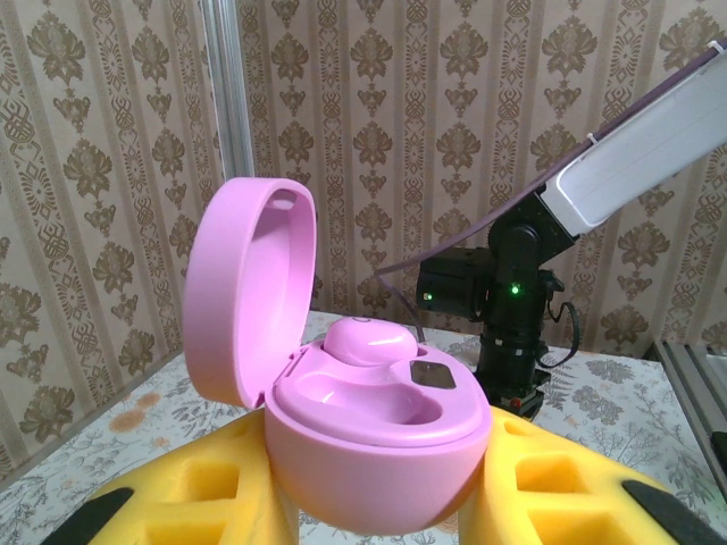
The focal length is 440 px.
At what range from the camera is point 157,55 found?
2.073 feet

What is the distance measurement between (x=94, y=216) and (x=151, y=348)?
0.23 meters

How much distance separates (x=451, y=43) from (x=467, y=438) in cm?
67.8

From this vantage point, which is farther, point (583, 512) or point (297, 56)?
point (297, 56)

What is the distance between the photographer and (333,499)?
0.07 m

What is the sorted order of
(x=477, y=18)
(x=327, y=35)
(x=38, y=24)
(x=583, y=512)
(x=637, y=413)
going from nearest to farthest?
1. (x=583, y=512)
2. (x=38, y=24)
3. (x=637, y=413)
4. (x=477, y=18)
5. (x=327, y=35)

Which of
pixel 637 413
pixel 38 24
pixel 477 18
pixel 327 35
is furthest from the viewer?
pixel 327 35

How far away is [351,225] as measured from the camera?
2.617 feet

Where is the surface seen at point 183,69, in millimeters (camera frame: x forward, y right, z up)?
(682, -286, 316)

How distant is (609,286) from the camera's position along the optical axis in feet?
2.26

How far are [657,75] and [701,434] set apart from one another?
1.481 ft

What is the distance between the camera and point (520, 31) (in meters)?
0.60

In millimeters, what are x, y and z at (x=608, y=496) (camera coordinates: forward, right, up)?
(64, 35, -33)

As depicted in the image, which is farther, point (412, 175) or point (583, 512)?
point (412, 175)

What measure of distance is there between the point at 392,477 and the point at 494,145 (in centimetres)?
66.8

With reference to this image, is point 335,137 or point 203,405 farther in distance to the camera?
point 335,137

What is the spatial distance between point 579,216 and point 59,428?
645 mm

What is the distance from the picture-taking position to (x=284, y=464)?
75mm

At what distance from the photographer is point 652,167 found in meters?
0.34

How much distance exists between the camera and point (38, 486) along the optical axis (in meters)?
0.46

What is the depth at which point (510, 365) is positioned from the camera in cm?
43.1

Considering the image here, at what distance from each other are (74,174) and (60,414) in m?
0.30

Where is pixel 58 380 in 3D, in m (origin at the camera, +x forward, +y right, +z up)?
(0.547, -0.386, -0.135)
